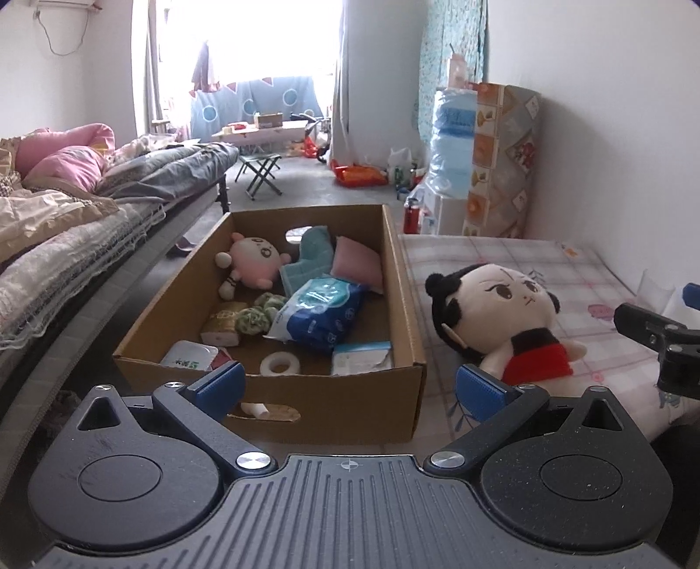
In the real scene, the blue tissue pack at (315, 315) and the pink cushion at (357, 262) are separated by 140mm, point to point.
In the real scene, the folding stool at (259, 168) and the pink plush at (255, 262) are separated by 2041mm, point to point.
In the real scene, the tape roll at (279, 363) and the plush doll at (503, 315) are separated by 265mm, point to point.
In the real scene, the checked tablecloth at (547, 262) and the cardboard box at (332, 395) are separated by 547mm, point to point.
In the real scene, the teal cloth at (311, 254) and the rolled mat at (503, 162) are separated by 645mm, point to point.
